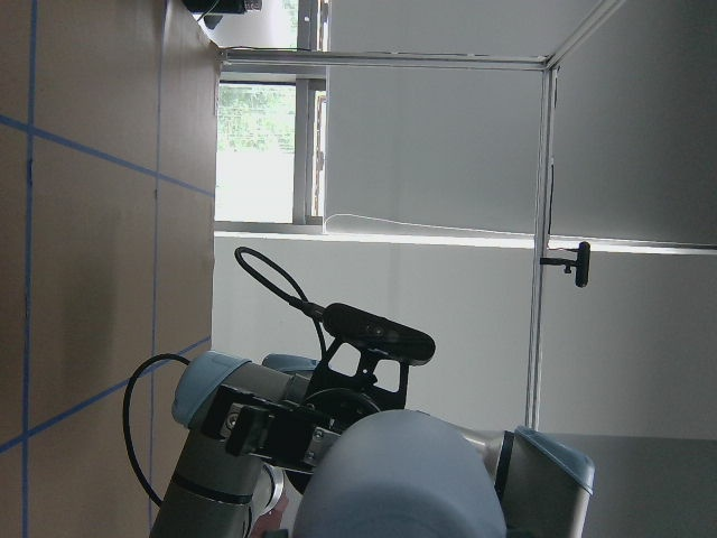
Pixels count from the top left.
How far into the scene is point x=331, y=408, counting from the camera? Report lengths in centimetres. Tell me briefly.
Measured from the camera, point x=331, y=408 is 35.8 cm away.
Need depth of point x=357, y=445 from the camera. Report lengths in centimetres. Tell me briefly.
The z-distance from the camera to point x=357, y=445 is 18.3 cm.
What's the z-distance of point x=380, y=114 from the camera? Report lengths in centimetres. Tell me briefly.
Point x=380, y=114 appears at a camera distance of 256.6 cm.
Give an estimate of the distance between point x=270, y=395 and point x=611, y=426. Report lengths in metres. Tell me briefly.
Measured point to point, point x=270, y=395 and point x=611, y=426 are 2.689 m apart.
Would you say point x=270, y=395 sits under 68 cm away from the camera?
Yes.
